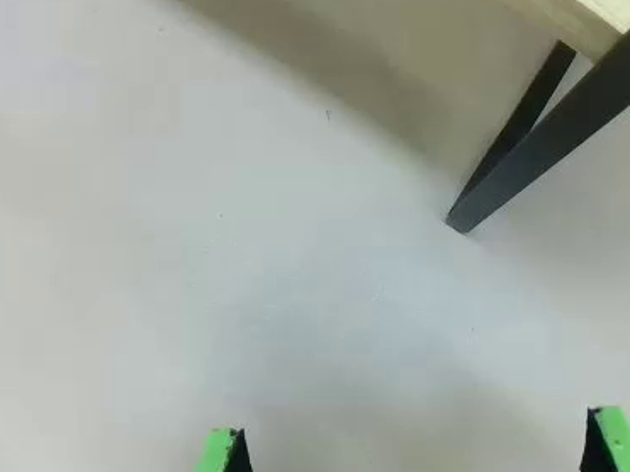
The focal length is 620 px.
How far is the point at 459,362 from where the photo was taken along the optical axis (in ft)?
0.806

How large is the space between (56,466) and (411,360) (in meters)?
0.160

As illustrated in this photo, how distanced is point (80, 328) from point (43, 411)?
0.041 m

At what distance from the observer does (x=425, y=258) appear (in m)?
0.253

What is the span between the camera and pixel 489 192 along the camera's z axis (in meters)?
0.199

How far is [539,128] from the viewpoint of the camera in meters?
0.142

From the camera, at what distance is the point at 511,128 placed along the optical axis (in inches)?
10.32

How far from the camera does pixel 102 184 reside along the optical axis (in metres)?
0.258

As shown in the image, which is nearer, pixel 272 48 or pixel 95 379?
pixel 95 379

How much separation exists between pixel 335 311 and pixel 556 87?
14.6 centimetres

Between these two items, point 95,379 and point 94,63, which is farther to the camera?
point 94,63

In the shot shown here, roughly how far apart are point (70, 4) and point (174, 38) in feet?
0.201

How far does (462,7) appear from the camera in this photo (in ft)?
0.900

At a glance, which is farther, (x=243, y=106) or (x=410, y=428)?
(x=243, y=106)

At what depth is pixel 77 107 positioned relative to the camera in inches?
10.41

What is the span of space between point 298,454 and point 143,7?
215 mm

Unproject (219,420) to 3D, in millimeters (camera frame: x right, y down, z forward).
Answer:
(-40, 75, 241)

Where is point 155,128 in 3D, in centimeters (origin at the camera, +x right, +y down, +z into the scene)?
(-7.1, -4.8, 26.3)

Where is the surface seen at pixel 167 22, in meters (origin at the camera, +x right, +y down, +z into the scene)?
(-0.070, -0.101, 0.272)

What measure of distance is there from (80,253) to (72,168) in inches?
1.53

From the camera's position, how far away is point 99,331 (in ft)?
0.811
